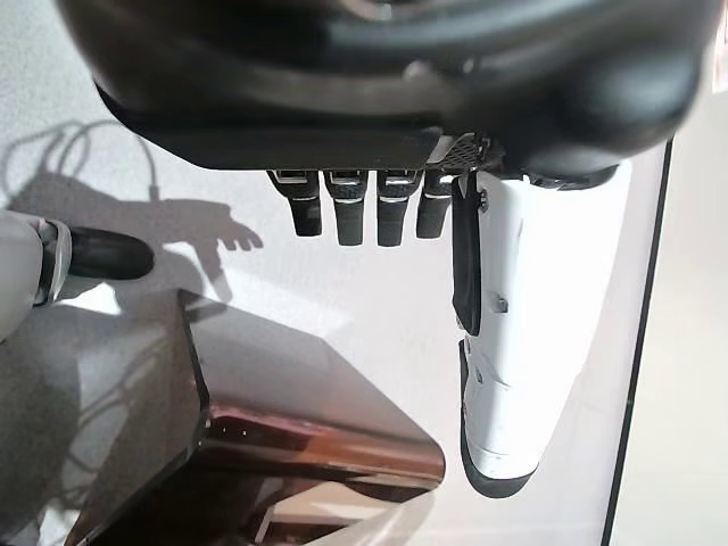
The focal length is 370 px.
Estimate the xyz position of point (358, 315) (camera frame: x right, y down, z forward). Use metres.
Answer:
(-0.034, 0.103, 0.786)

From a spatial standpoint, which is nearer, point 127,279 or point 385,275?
point 127,279

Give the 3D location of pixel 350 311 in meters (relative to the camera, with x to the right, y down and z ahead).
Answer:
(-0.050, 0.092, 0.773)

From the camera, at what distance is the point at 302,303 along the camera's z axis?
2.320ft

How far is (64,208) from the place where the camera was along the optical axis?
49.9 cm

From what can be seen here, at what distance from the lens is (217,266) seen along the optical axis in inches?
24.31

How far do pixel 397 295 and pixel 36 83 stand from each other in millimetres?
687

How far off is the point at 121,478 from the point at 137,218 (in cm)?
38.7

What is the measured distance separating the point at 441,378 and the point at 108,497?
69.4 centimetres

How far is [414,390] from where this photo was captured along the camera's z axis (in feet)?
2.912

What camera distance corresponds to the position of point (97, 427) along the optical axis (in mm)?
529

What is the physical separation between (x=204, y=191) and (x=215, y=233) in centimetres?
7.0

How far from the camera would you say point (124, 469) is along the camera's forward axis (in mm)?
549

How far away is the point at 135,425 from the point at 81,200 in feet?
1.114

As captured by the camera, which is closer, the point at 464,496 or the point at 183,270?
the point at 183,270

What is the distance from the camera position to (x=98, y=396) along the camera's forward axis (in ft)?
1.736

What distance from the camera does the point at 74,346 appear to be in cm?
51.3

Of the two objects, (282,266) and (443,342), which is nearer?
(282,266)

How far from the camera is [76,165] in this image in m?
0.506

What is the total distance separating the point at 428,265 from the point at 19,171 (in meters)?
0.734

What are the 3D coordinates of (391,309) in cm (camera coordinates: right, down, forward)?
(3.9, 9.7, 83.6)
